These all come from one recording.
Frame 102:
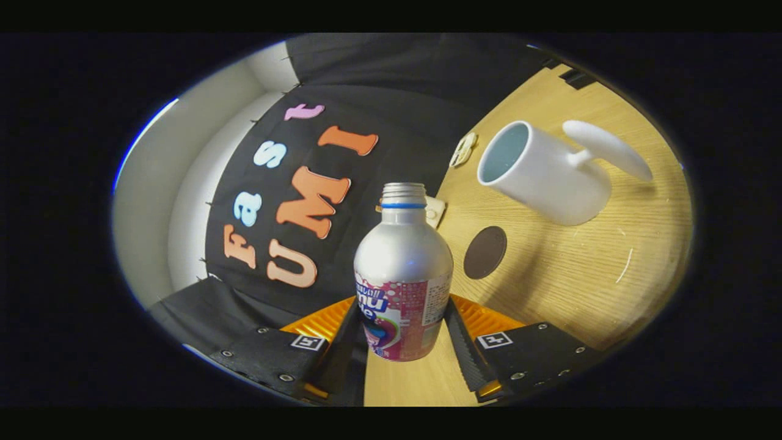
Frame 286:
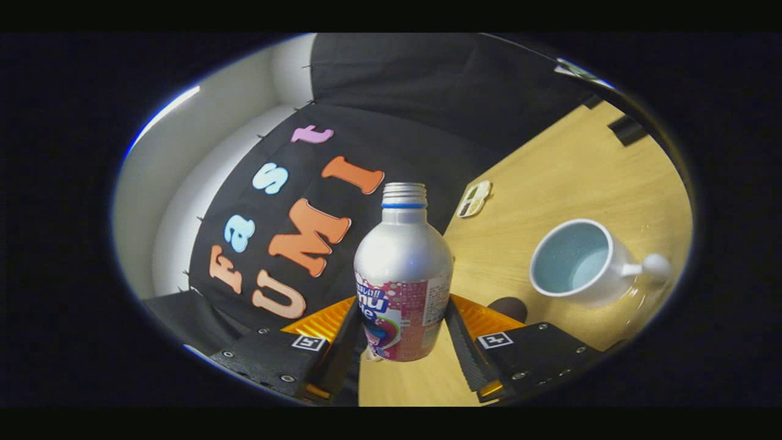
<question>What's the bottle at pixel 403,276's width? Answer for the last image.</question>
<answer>57 millimetres.</answer>
